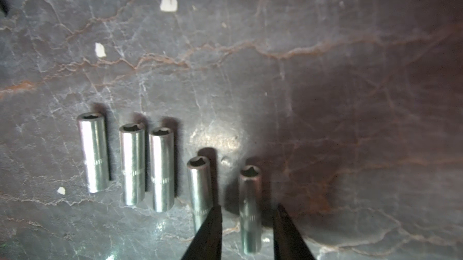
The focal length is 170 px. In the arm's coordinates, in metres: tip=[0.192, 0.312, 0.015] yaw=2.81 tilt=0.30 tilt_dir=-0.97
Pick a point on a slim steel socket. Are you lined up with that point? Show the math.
Slim steel socket: pixel (250, 189)
Spot straight below the gripper: (246, 218)
Offset right in the picture ≈ 0.004 m
Offset up in the picture ≈ 0.020 m
Picture right, in the arm's axes = (cos(yaw), sin(yaw)) = (cos(2.81), sin(2.81)) = (-0.946, 0.326)
Picture up, in the arm's axes = (-sin(yaw), cos(yaw)) = (-0.326, -0.946)
Move = offset right * picture right + offset up * picture up = 0.004 * (-0.946, 0.326) + 0.020 * (-0.326, -0.946) = (-0.010, -0.018) m
Target = tip + move = (0.192, 0.312) + (-0.010, -0.018) = (0.182, 0.294) m
Length of the move = sqrt((-0.010)^2 + (-0.018)^2) = 0.021 m
Lined up (within 0.02 m)? 0.021 >= 0.02, so no
